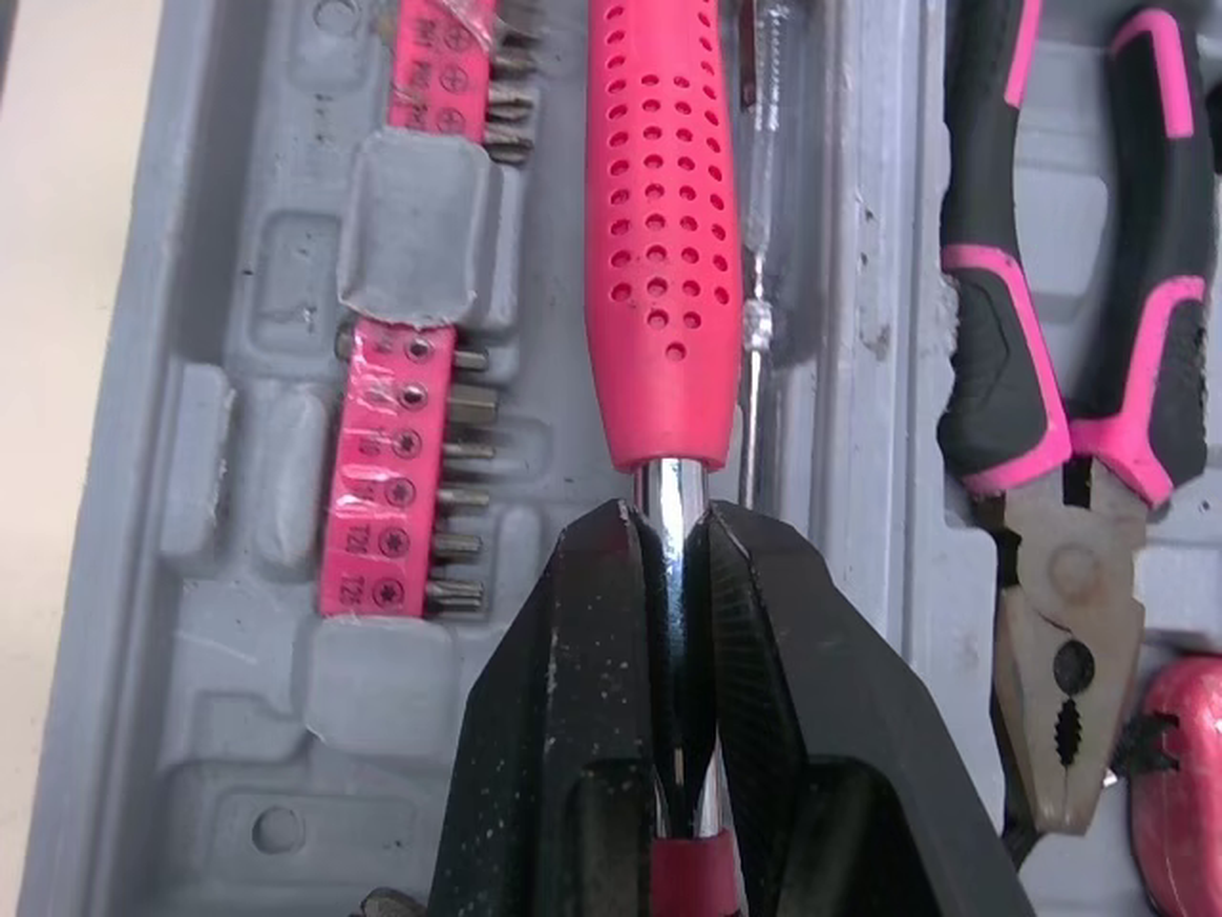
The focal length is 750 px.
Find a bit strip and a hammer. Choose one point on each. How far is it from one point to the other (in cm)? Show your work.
Bit strip: at (413, 440), depth ≈ 11.7 cm
Hammer: at (661, 232), depth ≈ 10.0 cm
Offset in the image plane ≈ 4.6 cm
Depth offset = 11.7 - 10.0 = 1.7 cm
Distance = √(offset in the image plane² + depth offset²) = √(4.6² + 1.7²) = 4.9 cm
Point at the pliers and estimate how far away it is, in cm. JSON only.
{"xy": [1074, 574], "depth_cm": 12.9}
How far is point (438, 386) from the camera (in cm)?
11.9
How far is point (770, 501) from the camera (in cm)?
12.7
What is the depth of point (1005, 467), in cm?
12.7
